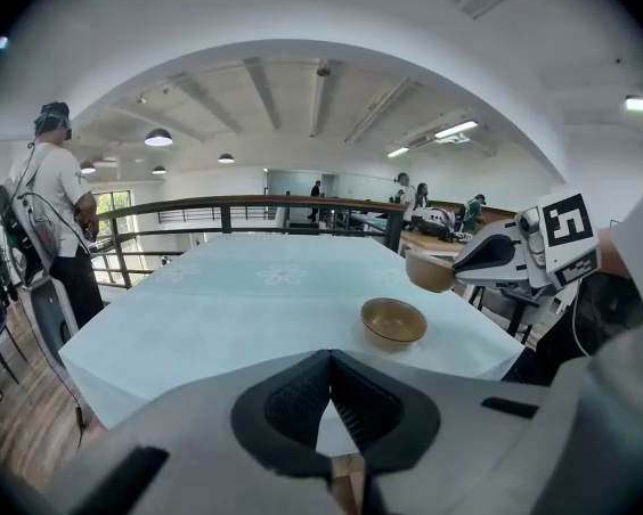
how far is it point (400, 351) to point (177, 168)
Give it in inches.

It comes to 311 inches.

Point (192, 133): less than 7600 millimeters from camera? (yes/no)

yes

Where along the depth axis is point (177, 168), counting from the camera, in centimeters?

Maybe 486 centimeters.

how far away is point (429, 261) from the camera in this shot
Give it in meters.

0.24 meters, roughly.

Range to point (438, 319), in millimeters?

About 337 millimeters.

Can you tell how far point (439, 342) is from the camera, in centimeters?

That's 27 centimeters.

